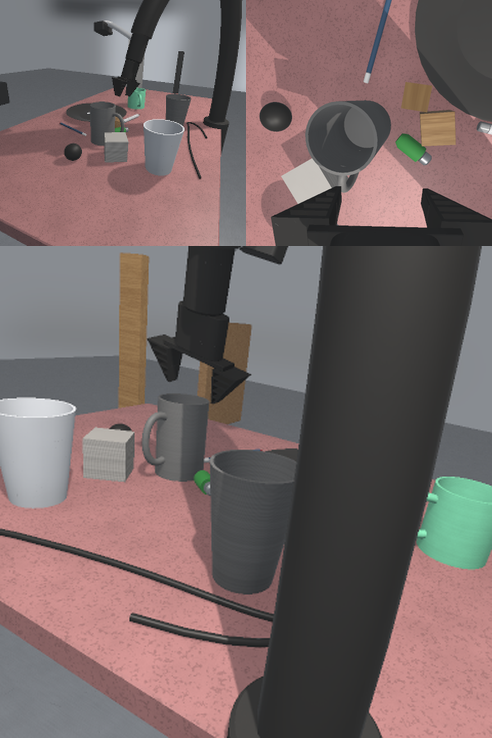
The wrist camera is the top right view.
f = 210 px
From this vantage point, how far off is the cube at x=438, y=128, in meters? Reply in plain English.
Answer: From the viewpoint of this photo, the cube at x=438, y=128 is 0.247 m away.
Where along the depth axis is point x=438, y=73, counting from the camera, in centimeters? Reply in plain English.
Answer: From the lens, point x=438, y=73 is about 26.3 cm away.
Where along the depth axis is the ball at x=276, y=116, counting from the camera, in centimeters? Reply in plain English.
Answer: Measured from the camera, the ball at x=276, y=116 is 29.1 cm away.
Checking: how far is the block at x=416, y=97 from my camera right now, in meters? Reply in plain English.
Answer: Seen from the camera, the block at x=416, y=97 lies at a depth of 0.255 m.
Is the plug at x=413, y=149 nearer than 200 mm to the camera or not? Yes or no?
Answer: No
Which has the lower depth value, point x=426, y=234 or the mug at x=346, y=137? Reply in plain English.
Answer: Comparing how far point x=426, y=234 and the mug at x=346, y=137 are from the camera, the nearer is point x=426, y=234.
